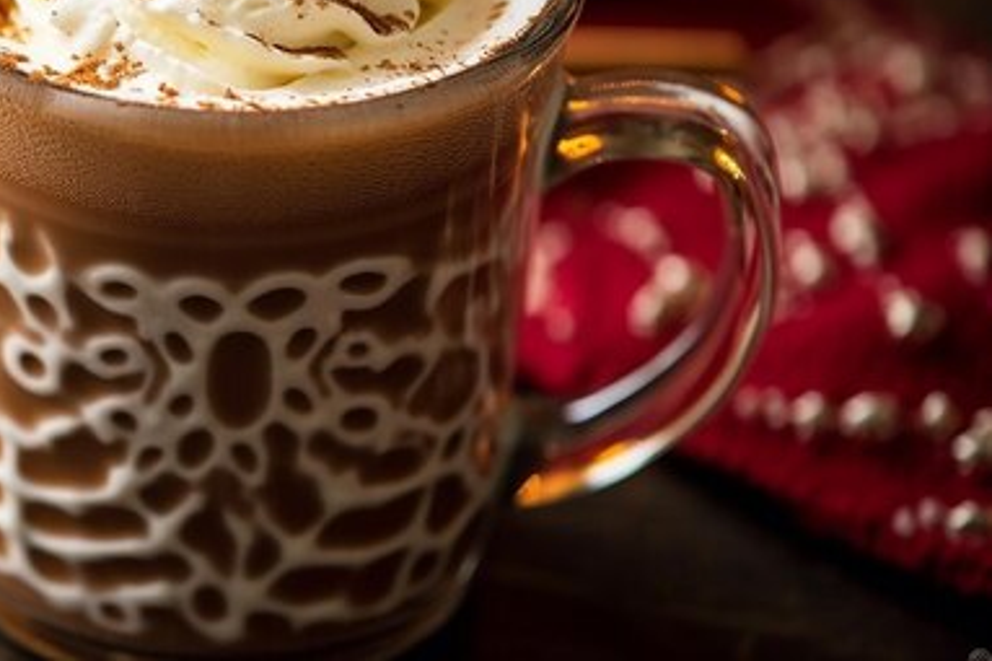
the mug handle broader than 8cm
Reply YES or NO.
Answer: NO
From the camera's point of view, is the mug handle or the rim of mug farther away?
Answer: the mug handle
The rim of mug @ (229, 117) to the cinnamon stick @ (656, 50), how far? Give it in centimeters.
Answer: approximately 16.9cm
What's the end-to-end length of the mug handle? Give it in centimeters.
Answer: approximately 5.0cm
